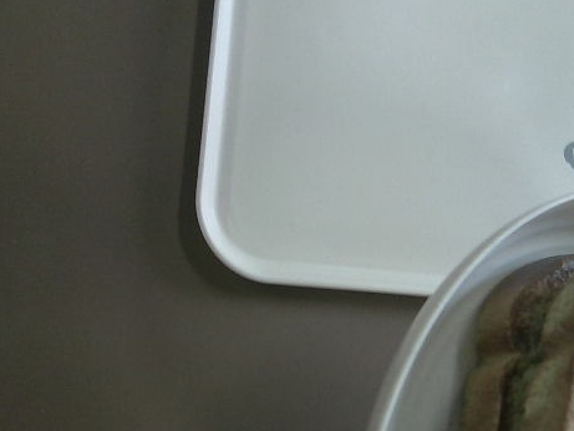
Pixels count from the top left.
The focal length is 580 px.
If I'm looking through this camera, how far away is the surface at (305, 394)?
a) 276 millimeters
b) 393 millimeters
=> a
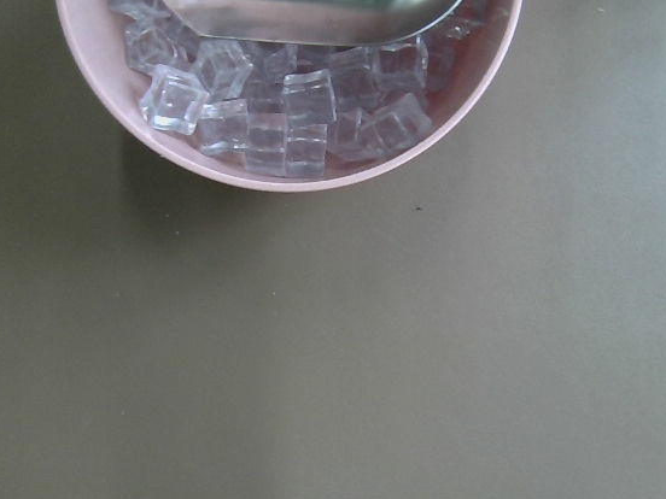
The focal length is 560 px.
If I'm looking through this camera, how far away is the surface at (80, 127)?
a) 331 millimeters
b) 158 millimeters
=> a
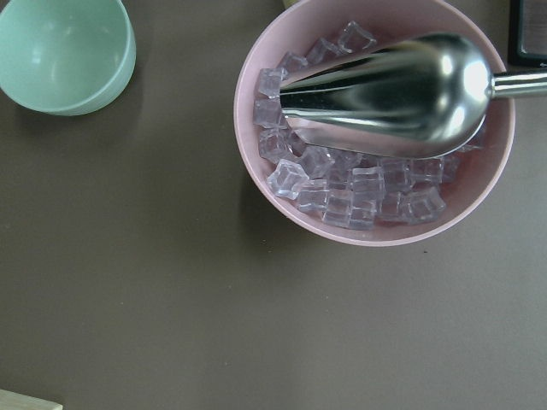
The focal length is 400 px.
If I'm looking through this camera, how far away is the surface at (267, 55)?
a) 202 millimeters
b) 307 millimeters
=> b
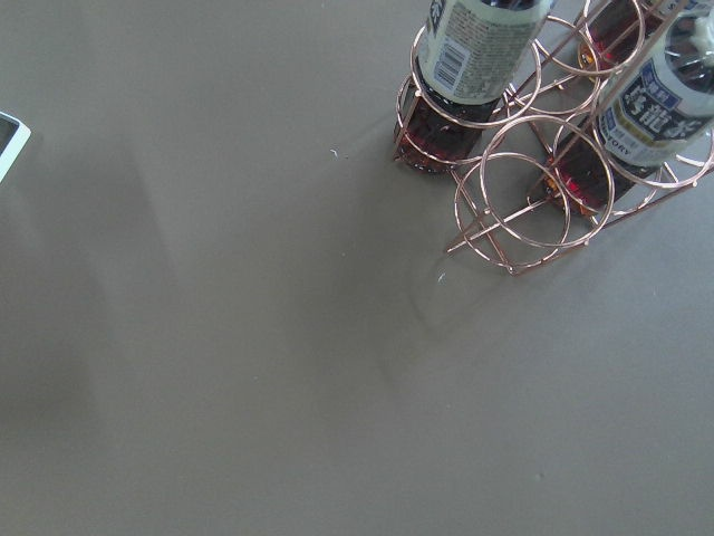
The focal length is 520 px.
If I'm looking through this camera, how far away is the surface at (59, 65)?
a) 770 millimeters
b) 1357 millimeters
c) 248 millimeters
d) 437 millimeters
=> d
